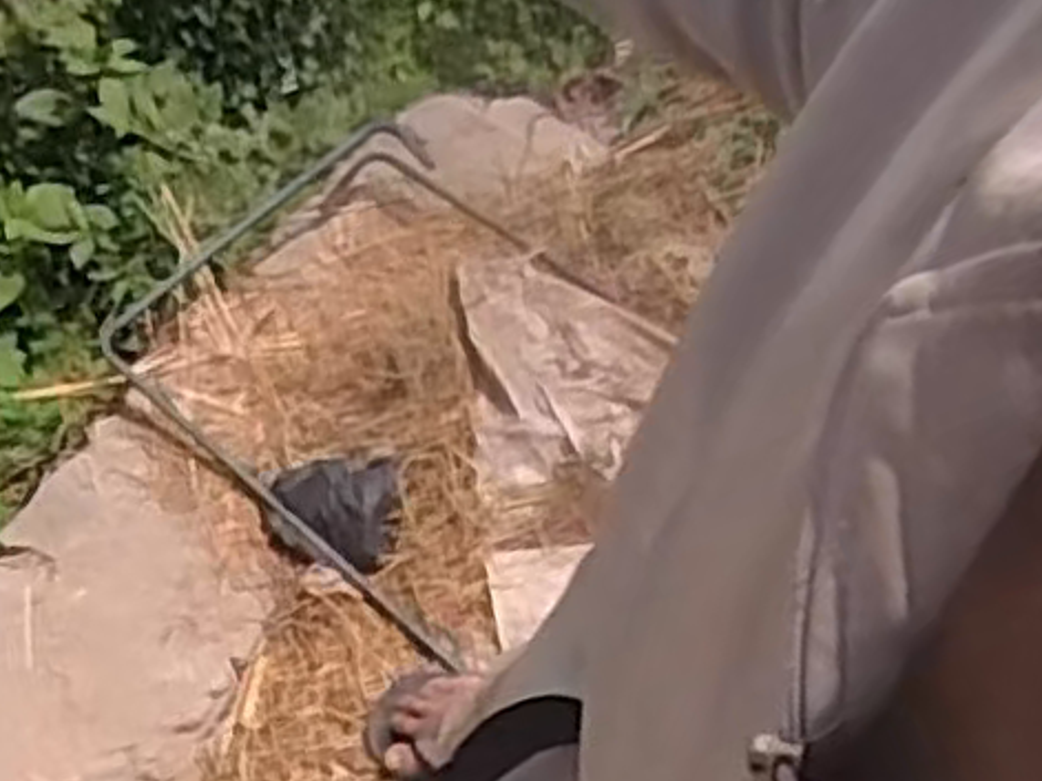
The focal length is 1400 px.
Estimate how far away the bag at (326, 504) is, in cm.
155.6
